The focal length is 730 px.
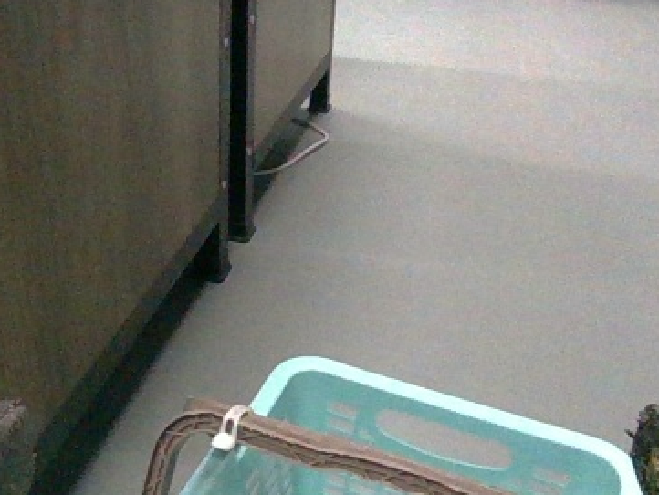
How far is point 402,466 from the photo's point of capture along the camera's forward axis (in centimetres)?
36.2

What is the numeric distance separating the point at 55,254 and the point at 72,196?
5.0 centimetres

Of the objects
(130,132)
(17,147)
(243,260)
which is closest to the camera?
(17,147)

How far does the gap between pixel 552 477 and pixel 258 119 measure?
2.149ft

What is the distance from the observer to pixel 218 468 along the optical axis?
47.3 cm

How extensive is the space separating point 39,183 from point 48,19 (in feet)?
0.376

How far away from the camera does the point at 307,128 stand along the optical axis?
1402mm

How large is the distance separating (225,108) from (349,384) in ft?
1.605

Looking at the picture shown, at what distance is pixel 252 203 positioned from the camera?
112.2 centimetres

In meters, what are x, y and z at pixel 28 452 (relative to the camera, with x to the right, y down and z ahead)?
(-0.041, 0.028, 0.095)

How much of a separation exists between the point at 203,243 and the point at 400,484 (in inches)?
24.21

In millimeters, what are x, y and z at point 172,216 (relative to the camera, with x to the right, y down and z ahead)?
(-179, -35, 820)

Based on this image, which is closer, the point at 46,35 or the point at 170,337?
the point at 46,35

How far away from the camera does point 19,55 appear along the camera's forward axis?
0.462 metres

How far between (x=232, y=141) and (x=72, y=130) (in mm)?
441

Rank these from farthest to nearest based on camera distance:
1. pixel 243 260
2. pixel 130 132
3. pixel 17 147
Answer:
pixel 243 260
pixel 130 132
pixel 17 147

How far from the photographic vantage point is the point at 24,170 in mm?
487

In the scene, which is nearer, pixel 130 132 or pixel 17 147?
pixel 17 147

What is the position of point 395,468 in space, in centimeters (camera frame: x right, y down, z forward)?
(3.2, 10.9, 36.1)

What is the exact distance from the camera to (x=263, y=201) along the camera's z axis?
3.697 ft

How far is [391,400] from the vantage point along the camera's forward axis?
0.581m

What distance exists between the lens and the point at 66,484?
645 mm

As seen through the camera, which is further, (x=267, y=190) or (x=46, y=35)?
(x=267, y=190)
